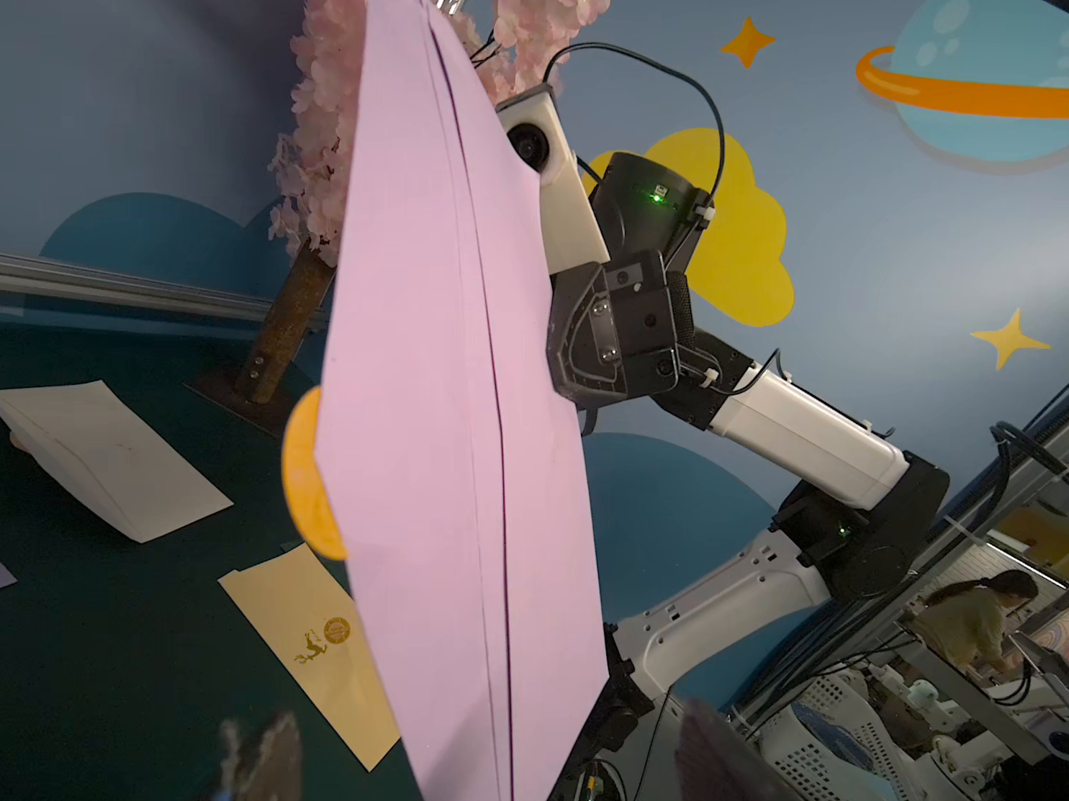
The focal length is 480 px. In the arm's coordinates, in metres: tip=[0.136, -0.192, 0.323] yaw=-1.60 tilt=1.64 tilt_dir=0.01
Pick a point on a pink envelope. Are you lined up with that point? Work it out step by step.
Pink envelope: pixel (444, 414)
Where the gripper would land if it went straight down: (450, 758)
Gap right in the picture ≈ -0.035 m
Gap up in the picture ≈ 0.022 m
Picture right, in the arm's axes = (cos(yaw), sin(yaw)) = (cos(-1.60), sin(-1.60)) = (-0.029, -1.000)
Picture up, in the arm's axes = (-sin(yaw), cos(yaw)) = (1.000, -0.029)
Move = gap right * picture right + gap up * picture up = -0.035 * (-0.029, -1.000) + 0.022 * (1.000, -0.029) = (0.023, 0.034) m
Target = tip + move = (0.136, -0.192) + (0.023, 0.034) = (0.159, -0.158) m
Length of the move = sqrt(0.023^2 + 0.034^2) = 0.041 m
Lined up (within 0.02 m)? 0.041 >= 0.02, so no
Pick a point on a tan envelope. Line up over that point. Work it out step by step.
Tan envelope: pixel (324, 653)
Where the gripper would land if it went straight down: (450, 758)
Gap right in the picture ≈ 0.020 m (measured in the arm's xy plane; from this camera angle, the point appears left of the landing spot)
Gap up in the picture ≈ 0.286 m
Picture right, in the arm's axes = (cos(yaw), sin(yaw)) = (cos(-1.60), sin(-1.60)) = (-0.029, -1.000)
Picture up, in the arm's axes = (-sin(yaw), cos(yaw)) = (1.000, -0.029)
Move = gap right * picture right + gap up * picture up = 0.020 * (-0.029, -1.000) + 0.286 * (1.000, -0.029) = (0.285, -0.028) m
Target = tip + move = (0.136, -0.192) + (0.285, -0.028) = (0.421, -0.220) m
Length of the move = sqrt(0.285^2 + (-0.028)^2) = 0.286 m
Lined up to begin with (within 0.02 m)? 0.286 >= 0.02, so no
